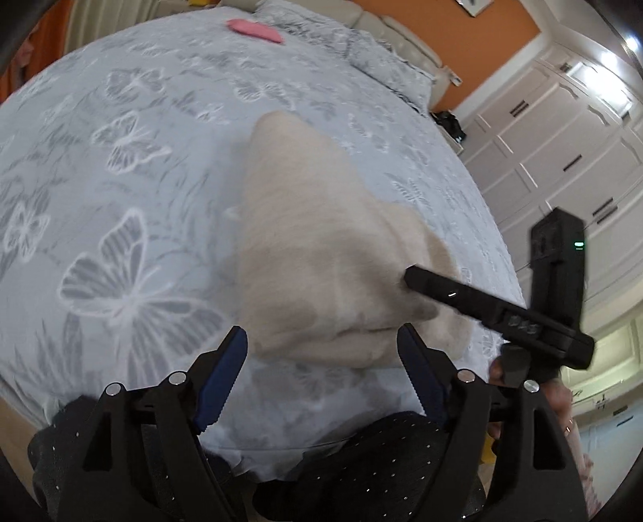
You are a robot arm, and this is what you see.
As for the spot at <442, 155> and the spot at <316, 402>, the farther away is the spot at <442, 155>.
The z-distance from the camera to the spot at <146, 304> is 15.8 centimetres.
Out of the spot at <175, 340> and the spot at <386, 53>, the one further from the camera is the spot at <386, 53>.
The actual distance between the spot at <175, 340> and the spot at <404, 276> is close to 18.1 centimetres.
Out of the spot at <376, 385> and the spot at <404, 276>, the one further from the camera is the spot at <376, 385>.
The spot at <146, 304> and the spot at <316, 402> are 16.5 centimetres apart.
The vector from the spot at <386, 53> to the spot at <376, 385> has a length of 176.1 centimetres.
